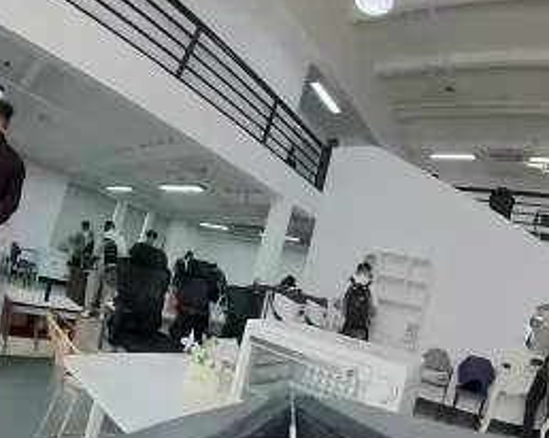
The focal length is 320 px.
1. Figure out the depth difference between the surface at <454, 130> and the closer surface at <443, 11>
Answer in meters. Use a full sentence.
The range offset of the surface at <454, 130> beyond the surface at <443, 11> is 2.66 m.
2. depth of the surface at <30, 311>
Answer in meters. Use a full sentence.
The camera sees the surface at <30, 311> at a depth of 2.08 m.
3. In this picture, how far from the camera is the surface at <413, 260> (meters)? Use a full sentence.
Looking through the camera, the surface at <413, 260> is about 4.00 m away.
4. How far does the surface at <496, 196> lie from the point of view of this shot (meters)? Use a full sentence.
The surface at <496, 196> appears at a camera distance of 5.05 m.
5. Which is nearer to the camera, would you say: the surface at <186, 135> or the surface at <173, 334>? Use a full sentence.
Between the surface at <186, 135> and the surface at <173, 334>, the lens is nearest to the surface at <173, 334>.
